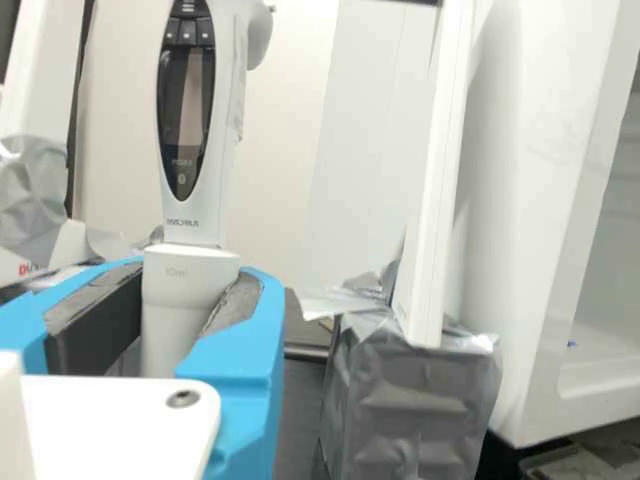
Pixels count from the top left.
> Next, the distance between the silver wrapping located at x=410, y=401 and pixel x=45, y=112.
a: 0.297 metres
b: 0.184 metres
a: 0.297 metres
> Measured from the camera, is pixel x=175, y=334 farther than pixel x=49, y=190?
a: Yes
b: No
b: No
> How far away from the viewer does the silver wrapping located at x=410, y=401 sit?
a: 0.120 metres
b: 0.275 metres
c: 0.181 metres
b: 0.275 metres
